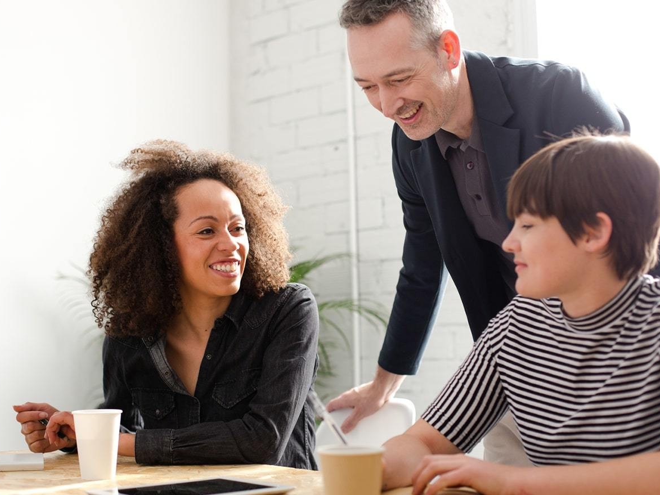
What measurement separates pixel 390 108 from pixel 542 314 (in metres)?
0.66

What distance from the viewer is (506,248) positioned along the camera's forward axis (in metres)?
1.13

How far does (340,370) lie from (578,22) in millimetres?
1653

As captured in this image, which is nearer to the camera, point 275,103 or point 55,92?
point 55,92

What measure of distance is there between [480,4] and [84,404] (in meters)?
2.14

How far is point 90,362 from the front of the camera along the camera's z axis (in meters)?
3.21

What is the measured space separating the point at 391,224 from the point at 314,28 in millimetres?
980

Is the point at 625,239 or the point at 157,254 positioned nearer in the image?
the point at 625,239

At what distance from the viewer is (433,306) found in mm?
2050

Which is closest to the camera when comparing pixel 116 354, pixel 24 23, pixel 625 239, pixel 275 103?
pixel 625 239

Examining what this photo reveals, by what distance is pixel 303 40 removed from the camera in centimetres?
371

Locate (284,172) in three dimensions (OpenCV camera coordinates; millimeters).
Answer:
(-207, -338, 3755)

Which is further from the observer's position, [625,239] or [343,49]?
[343,49]

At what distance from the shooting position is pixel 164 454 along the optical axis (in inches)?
60.1

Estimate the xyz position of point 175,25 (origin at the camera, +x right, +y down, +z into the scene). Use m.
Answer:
(-0.70, -1.01, 3.76)

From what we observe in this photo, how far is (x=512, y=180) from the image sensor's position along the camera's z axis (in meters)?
1.16

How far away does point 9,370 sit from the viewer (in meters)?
2.94

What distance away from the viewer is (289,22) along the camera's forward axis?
149 inches

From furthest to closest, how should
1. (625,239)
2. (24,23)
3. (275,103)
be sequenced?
1. (275,103)
2. (24,23)
3. (625,239)

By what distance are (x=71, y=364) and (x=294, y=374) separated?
171cm

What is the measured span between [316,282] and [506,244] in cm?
245

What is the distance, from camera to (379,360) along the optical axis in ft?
6.57

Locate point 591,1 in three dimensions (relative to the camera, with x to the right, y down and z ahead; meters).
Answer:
(0.91, -0.86, 2.90)
